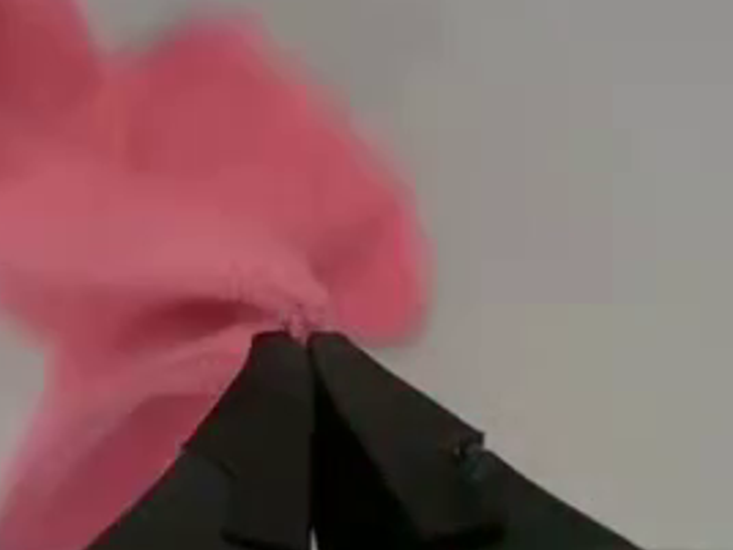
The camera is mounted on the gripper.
Question: Please report the distance between the lens and the surface at 515,513.
Options: 3 inches | 2 inches
Answer: 3 inches

Question: Looking at this photo, what's the depth of the surface at 288,143?
Options: 13 inches | 42 inches | 76 inches | 24 inches
Answer: 13 inches

Question: How far does the surface at 329,9 lie from the point of view of this shot?
Options: 6 inches | 14 inches | 4 inches | 9 inches
Answer: 14 inches

Question: Need depth of the surface at 693,179 from the camera.
Options: 13 inches | 28 inches
Answer: 13 inches

Question: the depth at the surface at 304,280?
Options: 6 inches | 24 inches | 12 inches
Answer: 12 inches

